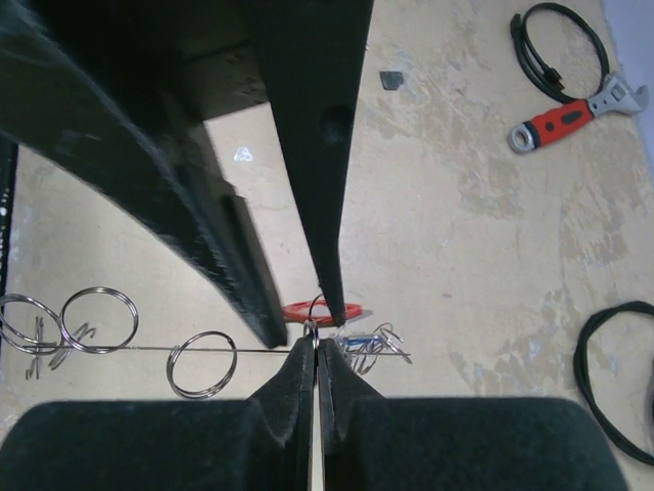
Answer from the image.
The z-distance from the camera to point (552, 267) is 48.2cm.
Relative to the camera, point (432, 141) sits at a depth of 47.8cm.
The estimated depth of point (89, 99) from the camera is 7.3cm.
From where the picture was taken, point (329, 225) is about 11.6cm away.
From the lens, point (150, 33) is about 8.7cm away.
